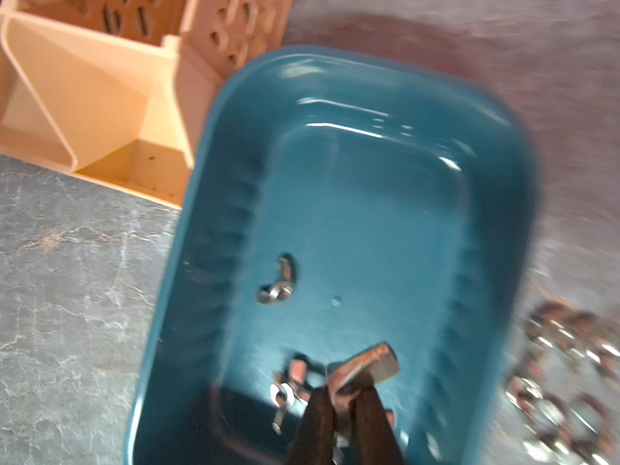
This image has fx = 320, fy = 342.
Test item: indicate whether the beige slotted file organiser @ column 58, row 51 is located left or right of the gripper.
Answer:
Left.
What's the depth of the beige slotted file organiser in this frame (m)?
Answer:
Approximately 0.16 metres.
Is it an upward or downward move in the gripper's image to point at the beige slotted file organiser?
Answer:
Up, in the image.
